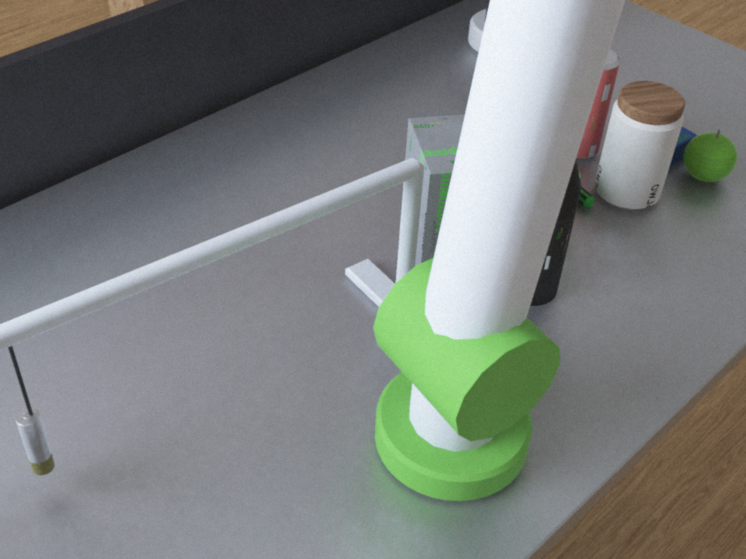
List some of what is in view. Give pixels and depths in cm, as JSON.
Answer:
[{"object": "battery", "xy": [35, 442], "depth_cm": 76.1}]

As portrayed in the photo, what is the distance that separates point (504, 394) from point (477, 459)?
0.284ft

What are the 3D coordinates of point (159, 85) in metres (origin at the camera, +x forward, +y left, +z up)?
(1.162, 0.257, 0.234)

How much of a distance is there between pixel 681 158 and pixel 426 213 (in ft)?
1.470

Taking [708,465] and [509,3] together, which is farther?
[708,465]

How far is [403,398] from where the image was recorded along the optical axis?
861 millimetres

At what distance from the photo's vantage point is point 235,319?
0.975 meters

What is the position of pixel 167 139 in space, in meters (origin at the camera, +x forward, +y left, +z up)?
(1.203, 0.257, 0.175)

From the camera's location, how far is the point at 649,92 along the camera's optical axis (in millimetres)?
1077

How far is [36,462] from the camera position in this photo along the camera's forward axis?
30.62 inches

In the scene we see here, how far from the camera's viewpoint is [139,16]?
1090mm

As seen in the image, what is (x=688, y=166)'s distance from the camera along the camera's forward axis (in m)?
1.168

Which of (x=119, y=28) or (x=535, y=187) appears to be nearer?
(x=535, y=187)

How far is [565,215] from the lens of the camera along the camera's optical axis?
930 mm

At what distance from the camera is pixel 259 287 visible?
101.1cm

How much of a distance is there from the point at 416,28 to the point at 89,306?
34.37 inches

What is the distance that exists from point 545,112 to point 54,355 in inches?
21.85

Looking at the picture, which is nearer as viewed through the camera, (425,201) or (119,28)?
(425,201)
